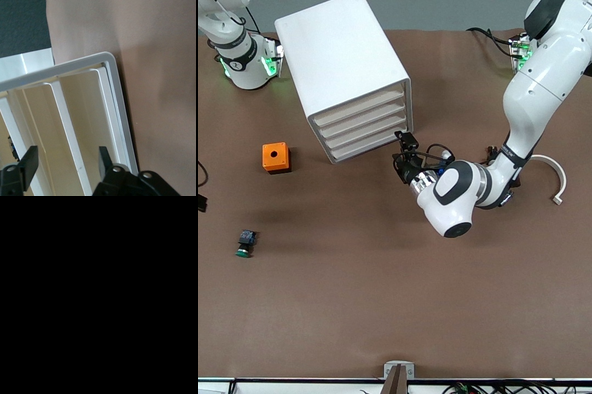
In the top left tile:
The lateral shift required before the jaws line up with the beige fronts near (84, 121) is 2.2 cm to the right.
